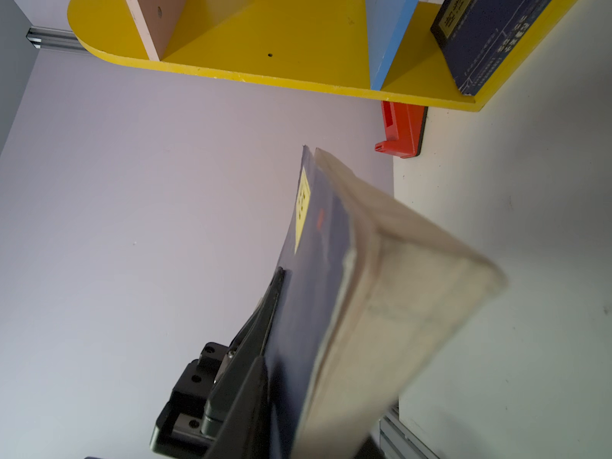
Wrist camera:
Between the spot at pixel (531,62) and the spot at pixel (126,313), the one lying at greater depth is the spot at pixel (126,313).
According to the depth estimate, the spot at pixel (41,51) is 65.2 centimeters from the camera.
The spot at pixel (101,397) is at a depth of 48.2 centimeters.
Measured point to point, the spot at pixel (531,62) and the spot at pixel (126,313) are 72.2 centimeters apart.
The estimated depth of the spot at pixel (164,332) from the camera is 52.0 centimeters.
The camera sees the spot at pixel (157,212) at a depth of 57.7 centimeters.
